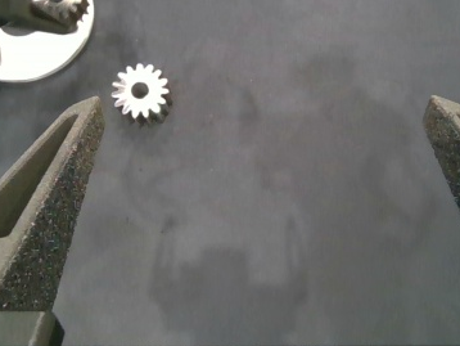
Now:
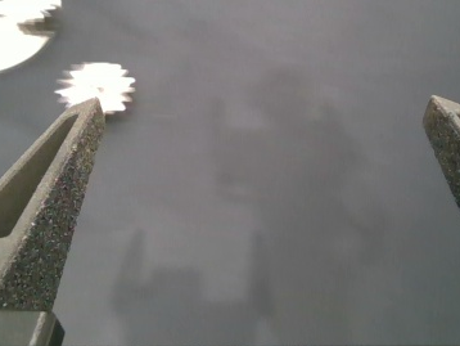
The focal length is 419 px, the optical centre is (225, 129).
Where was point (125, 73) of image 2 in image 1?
[161, 74]
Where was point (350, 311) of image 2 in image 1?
[400, 317]
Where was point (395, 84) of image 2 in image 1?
[448, 75]
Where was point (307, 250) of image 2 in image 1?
[354, 252]
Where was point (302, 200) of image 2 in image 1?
[348, 199]
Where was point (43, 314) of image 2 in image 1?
on the gripper
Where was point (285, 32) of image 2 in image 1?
[329, 25]
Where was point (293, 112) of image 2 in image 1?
[338, 108]
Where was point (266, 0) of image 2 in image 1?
out of view
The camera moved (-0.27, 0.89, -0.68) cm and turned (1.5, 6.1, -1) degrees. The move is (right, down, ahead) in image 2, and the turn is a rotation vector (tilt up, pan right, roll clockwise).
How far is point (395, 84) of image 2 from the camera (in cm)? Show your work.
Match in image 1: (448, 75)
Lens distortion: small
Without the rotation = (448, 75) rotated by (-1.5, -6.1, 1) degrees = (394, 92)
Parallax in y = 92 - 84 = 8 px, too small to triangulate
Depth by eye ≈ 43.1 cm
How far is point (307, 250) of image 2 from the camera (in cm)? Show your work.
Match in image 1: (354, 252)
Lens distortion: small
Without the rotation = (354, 252) rotated by (-1.5, -6.1, 1) degrees = (305, 262)
Parallax in y = 262 - 250 = 12 px
Pixels from centre = 262 - 129 = 133 px
Depth = (focal length * move down - pixels from centre * move ahead) / parallax = (419 * 0.89 - 133 * (-0.68)) / 12 = (372.91 - (-90.44)) / 12 = 463.35 / 12 = 38.6 cm
